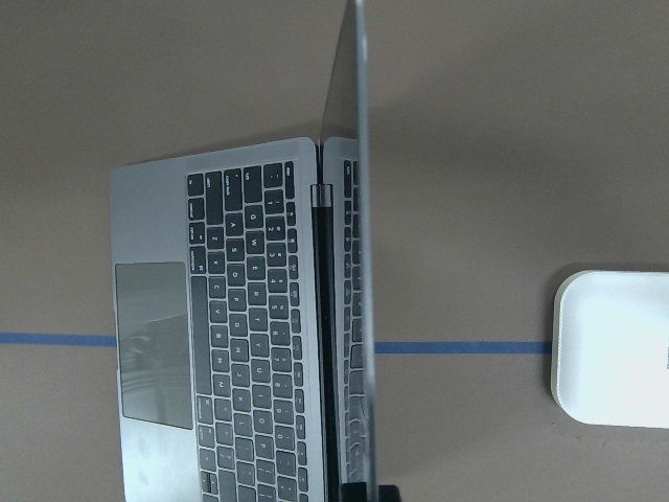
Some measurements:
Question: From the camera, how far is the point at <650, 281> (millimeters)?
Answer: 373

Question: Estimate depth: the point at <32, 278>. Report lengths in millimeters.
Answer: 452

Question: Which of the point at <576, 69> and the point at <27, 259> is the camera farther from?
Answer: point at <27, 259>

